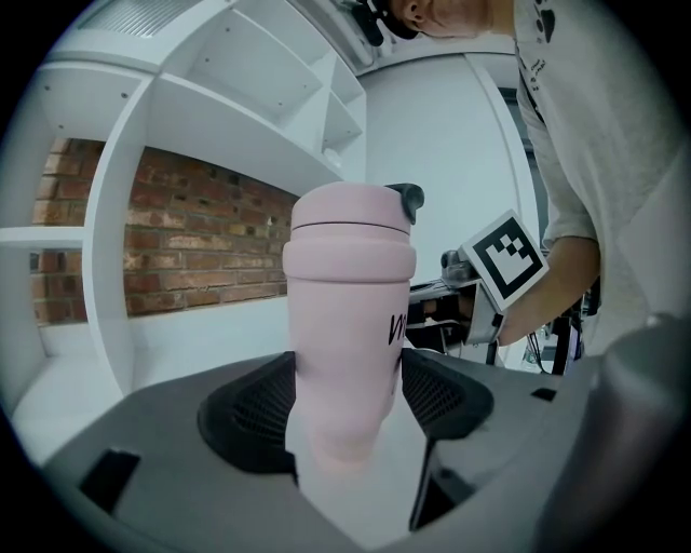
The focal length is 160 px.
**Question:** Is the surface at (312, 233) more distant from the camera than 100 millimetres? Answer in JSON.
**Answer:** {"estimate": false}

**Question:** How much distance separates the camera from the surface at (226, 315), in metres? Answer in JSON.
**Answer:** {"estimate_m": 0.40}

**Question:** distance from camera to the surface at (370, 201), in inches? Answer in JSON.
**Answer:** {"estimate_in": 3}

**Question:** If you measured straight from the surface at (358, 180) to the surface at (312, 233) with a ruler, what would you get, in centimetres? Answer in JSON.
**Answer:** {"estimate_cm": 64}

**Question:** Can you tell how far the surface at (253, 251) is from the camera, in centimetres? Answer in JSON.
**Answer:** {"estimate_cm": 56}

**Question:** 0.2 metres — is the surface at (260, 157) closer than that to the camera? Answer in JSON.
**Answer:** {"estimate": false}

